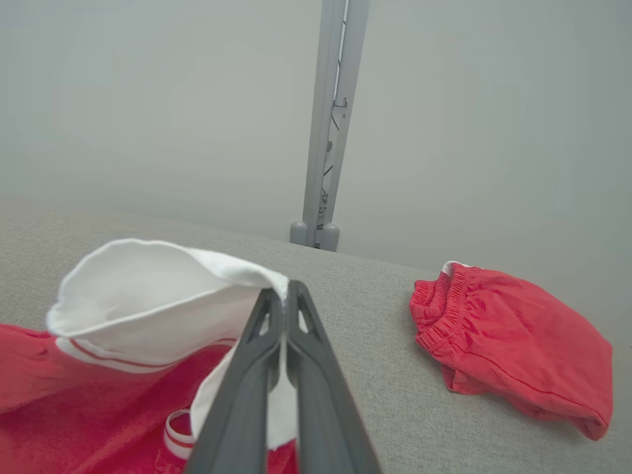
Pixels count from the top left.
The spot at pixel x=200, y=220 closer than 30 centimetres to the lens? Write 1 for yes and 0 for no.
0
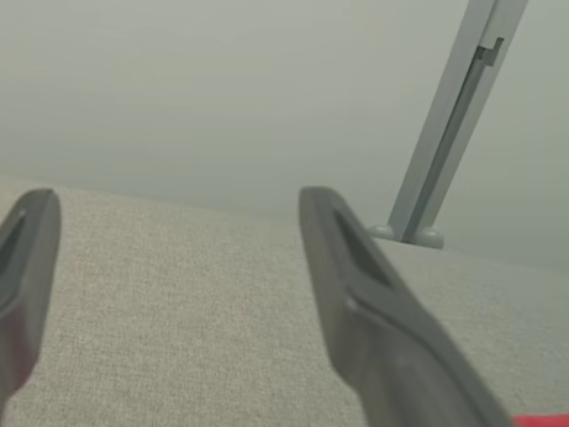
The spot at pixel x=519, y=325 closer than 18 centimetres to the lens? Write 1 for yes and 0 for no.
0
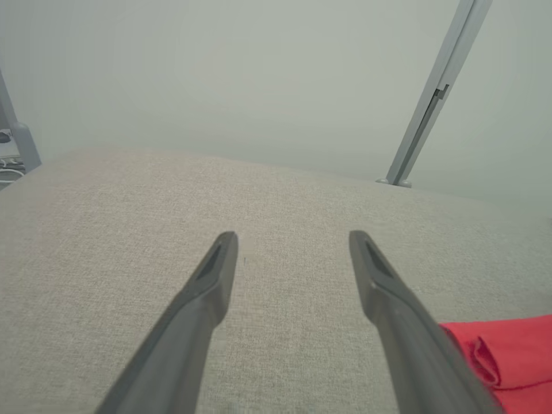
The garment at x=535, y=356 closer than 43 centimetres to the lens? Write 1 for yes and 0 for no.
1
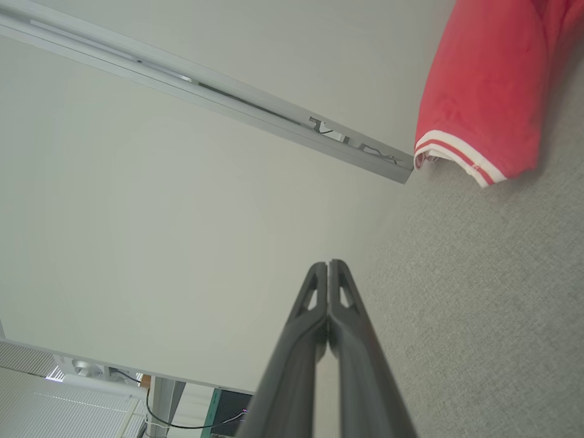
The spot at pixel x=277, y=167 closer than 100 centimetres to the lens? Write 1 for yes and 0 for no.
1
